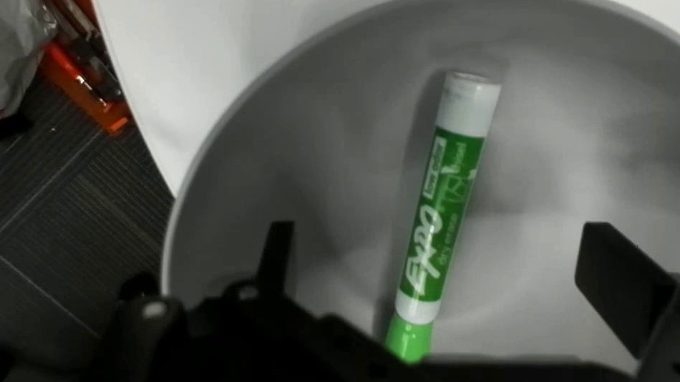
**Quick one: depth of point (x=334, y=106) (inches)?**
6.6 inches.

**Of the bowl located at (x=318, y=159) and point (x=74, y=149), which sits deeper in the scene?**
Point (x=74, y=149).

**What depth does the camera see point (x=590, y=268) at (inches)?**
6.0 inches.

**How far away from the viewer does point (x=215, y=32) sit (inches)?**
7.2 inches.

**If I'm looking through this camera, how far away is the marker located at (x=442, y=216) (inches)?**
7.0 inches.

**How far is it from the marker located at (x=442, y=216) over to the bowl located at (x=318, y=159) (inches)?**
1.8 inches.

